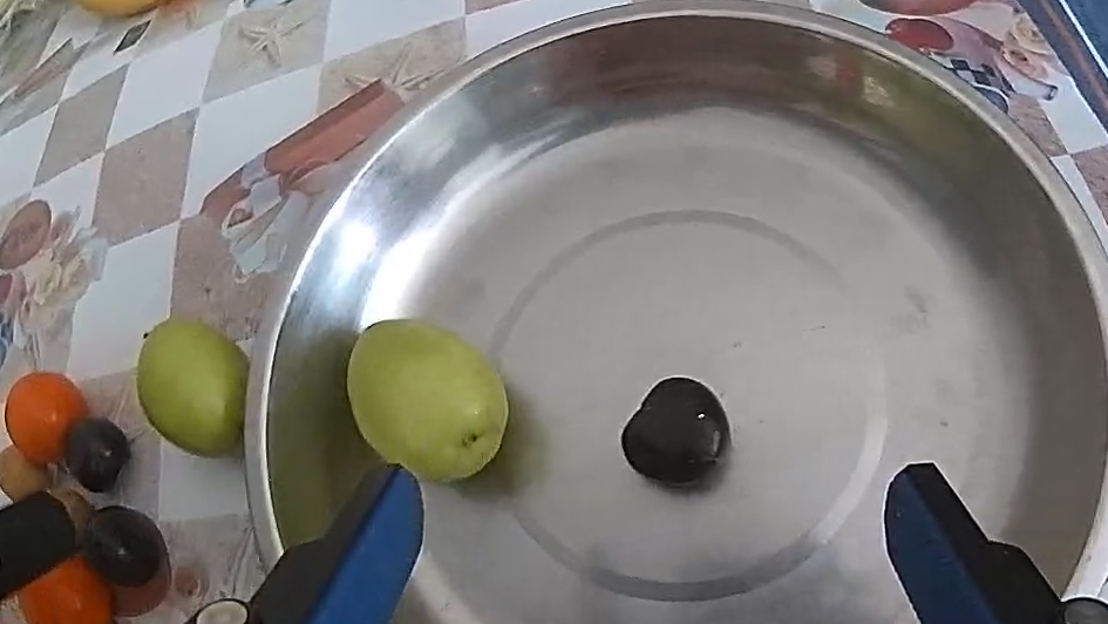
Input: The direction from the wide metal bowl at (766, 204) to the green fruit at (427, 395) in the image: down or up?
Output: Down
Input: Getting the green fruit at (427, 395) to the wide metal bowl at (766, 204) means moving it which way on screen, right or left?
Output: Right
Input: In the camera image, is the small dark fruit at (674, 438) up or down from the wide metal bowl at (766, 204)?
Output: Down
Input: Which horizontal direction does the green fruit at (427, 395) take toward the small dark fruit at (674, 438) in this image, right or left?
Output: Right
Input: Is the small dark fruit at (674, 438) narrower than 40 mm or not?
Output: Yes
